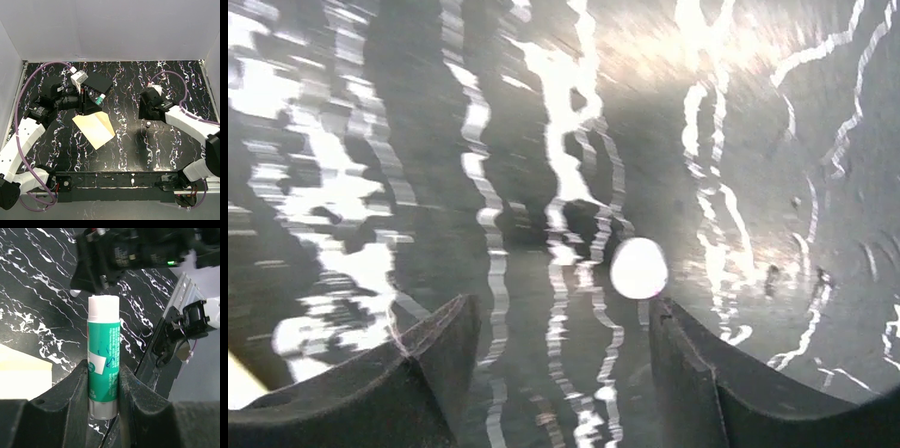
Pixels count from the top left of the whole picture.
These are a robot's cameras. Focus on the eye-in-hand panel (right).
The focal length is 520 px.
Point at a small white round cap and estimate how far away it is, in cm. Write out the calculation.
Pixel: (638, 268)
Edge pixels: (639, 238), (639, 299)
Size in pixels = 299 - 238 = 61 px
Real size ~ 2.6 cm
Depth = focal length * real size / size in pixels = 520 * 2.6 / 61 = 22.2 cm
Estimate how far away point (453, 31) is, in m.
0.204
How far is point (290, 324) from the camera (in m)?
0.242
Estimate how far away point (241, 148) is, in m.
0.221
